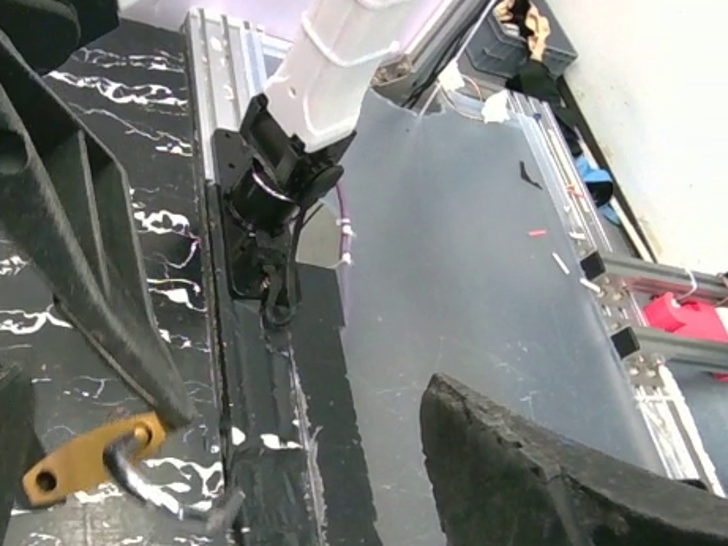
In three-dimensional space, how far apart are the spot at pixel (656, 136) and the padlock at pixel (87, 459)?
2.81 m.

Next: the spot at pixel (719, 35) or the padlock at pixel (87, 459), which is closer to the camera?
The padlock at pixel (87, 459).

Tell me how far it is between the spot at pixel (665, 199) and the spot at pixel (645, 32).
0.64 m.

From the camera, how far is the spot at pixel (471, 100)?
1.00 m.

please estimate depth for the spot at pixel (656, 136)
2.69 m.

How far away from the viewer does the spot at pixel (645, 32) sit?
2.77 m.

